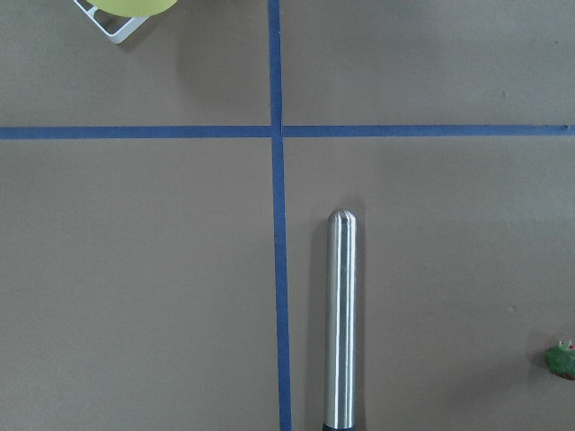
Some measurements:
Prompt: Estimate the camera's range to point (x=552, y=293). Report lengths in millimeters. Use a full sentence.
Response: The z-distance from the camera to point (x=552, y=293) is 373 millimeters.

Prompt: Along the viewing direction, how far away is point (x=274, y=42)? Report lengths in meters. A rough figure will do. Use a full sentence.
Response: The camera sees point (x=274, y=42) at a depth of 0.35 meters.

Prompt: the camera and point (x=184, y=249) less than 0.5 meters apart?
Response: Yes.

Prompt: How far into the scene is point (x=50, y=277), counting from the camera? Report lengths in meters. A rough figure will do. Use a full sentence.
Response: In this image, the depth of point (x=50, y=277) is roughly 0.33 meters.

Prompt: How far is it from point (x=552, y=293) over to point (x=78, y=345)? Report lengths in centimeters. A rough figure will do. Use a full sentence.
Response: Measured point to point, point (x=552, y=293) and point (x=78, y=345) are 41 centimeters apart.

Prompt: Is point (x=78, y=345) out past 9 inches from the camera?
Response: Yes.

